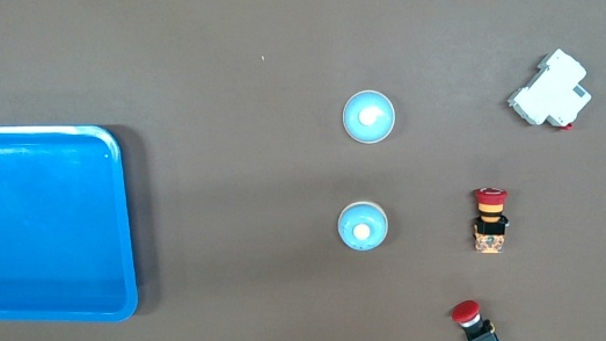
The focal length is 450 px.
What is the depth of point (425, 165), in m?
0.566
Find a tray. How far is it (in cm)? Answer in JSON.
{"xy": [61, 231], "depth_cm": 61.6}
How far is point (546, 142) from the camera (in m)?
0.549
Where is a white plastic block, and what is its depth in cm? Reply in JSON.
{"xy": [554, 98], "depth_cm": 50.8}
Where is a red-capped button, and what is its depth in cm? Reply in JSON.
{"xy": [466, 311], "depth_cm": 58.0}
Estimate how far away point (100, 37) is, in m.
0.562
